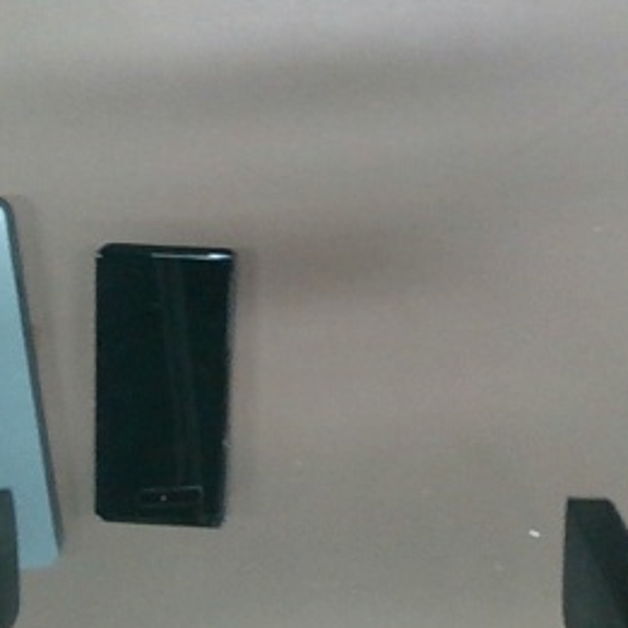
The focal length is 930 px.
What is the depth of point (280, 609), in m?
0.540
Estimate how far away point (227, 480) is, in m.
0.518
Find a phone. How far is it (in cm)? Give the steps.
Location: (164, 381)
Edges: (97, 383), (229, 388)
Apparent span = √((229 - 97)² + (388 - 383)²) = 132 px
Actual span ≈ 7.0 cm
Depth = focal length · actual span / apparent span = 930 · 7.0 / 132 = 49.3 cm
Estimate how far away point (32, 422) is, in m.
0.498
